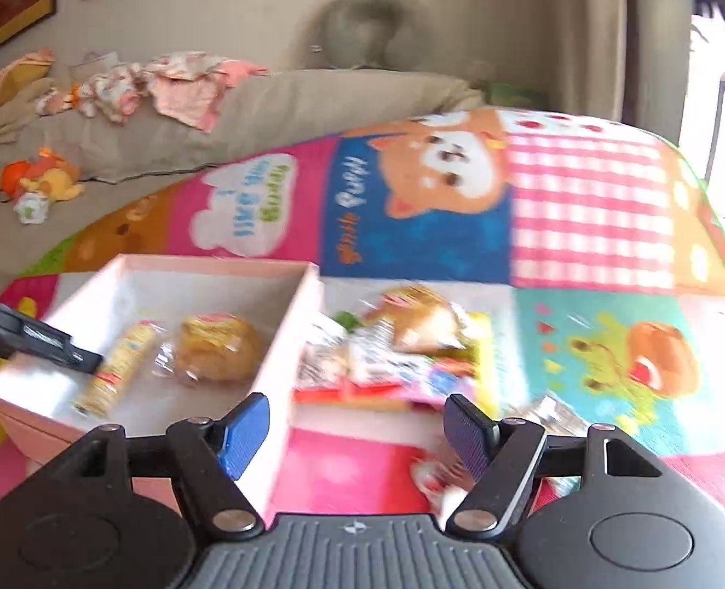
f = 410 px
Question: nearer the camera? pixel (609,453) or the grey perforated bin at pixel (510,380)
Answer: not in this picture

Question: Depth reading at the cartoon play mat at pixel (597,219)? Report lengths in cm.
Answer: 38.0

